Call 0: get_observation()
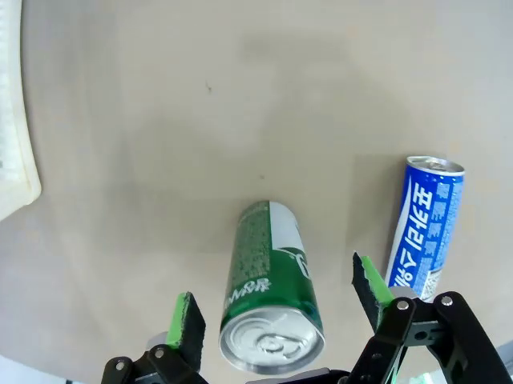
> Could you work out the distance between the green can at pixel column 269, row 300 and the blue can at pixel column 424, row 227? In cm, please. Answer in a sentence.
The vector from the green can at pixel column 269, row 300 to the blue can at pixel column 424, row 227 has a length of 14.8 cm.
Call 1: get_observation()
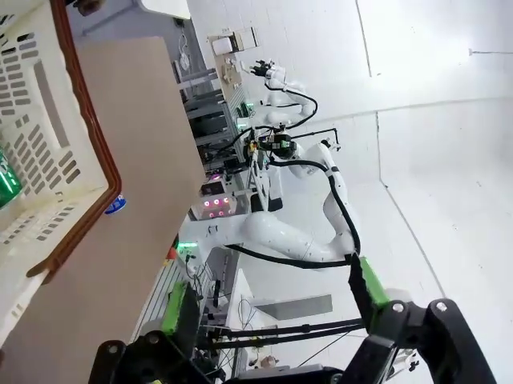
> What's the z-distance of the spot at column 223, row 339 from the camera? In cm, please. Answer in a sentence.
The distance from the camera to the spot at column 223, row 339 is 113.9 cm.
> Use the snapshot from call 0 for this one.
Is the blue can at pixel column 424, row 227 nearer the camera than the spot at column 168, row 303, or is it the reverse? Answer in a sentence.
Of the blue can at pixel column 424, row 227 and the spot at column 168, row 303, the lower depth value goes to the blue can at pixel column 424, row 227.
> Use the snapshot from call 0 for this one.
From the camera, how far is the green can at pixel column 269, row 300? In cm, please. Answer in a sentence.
The green can at pixel column 269, row 300 appears at a camera distance of 12.1 cm.
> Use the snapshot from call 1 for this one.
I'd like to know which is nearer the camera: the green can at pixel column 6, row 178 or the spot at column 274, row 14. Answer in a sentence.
Between the green can at pixel column 6, row 178 and the spot at column 274, row 14, the one more in the foreground is the green can at pixel column 6, row 178.
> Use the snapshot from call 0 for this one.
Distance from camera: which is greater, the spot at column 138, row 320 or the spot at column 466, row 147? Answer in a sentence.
Of the spot at column 138, row 320 and the spot at column 466, row 147, the one farther from the camera is the spot at column 138, row 320.
